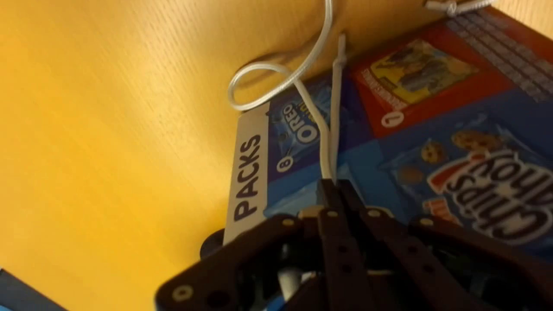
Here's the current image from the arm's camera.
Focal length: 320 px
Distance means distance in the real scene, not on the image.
A straight line from pixel x=119, y=134 to pixel x=89, y=47 would be 10.3cm long.
Measured point to point, pixel x=187, y=86 and pixel x=529, y=52 are 27.4cm apart.
Pixel x=3, y=272 and pixel x=89, y=47 differ in depth, and the closer of them is pixel x=89, y=47.
Comparing pixel x=187, y=86 with pixel x=110, y=17, the nearer to the camera is pixel x=110, y=17.
Between pixel x=97, y=77 and pixel x=3, y=272, the distance is 54.2cm.
In camera coordinates, pixel x=119, y=134 has a depth of 36.5cm.
The picture puts pixel x=529, y=52 at a depth of 18.3cm.
Pixel x=97, y=77 sits 31.7cm from the camera.
